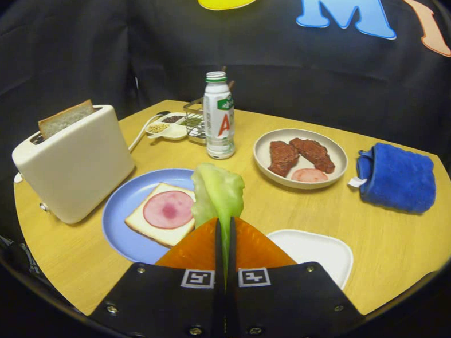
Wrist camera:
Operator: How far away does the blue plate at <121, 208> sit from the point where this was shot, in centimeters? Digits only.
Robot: 25.6
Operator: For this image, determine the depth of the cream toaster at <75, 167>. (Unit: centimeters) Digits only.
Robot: 21.5
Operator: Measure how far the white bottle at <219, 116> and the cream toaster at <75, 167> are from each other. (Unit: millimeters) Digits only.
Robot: 284
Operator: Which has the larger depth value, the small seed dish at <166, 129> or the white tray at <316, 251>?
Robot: small seed dish
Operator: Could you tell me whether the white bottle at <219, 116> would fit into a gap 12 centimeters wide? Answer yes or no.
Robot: yes
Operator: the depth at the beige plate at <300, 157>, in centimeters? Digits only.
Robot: 38.1
